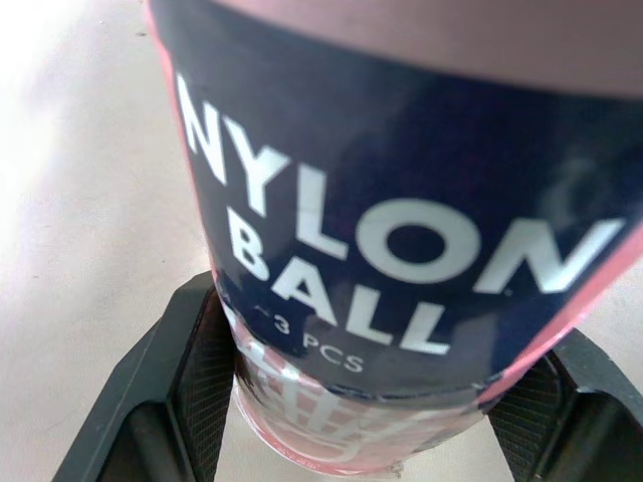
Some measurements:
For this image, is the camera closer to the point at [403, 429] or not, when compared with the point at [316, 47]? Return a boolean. false
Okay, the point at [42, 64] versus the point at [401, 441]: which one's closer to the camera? point at [401, 441]
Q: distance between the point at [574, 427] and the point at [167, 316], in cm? 6.8
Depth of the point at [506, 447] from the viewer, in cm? 7.4
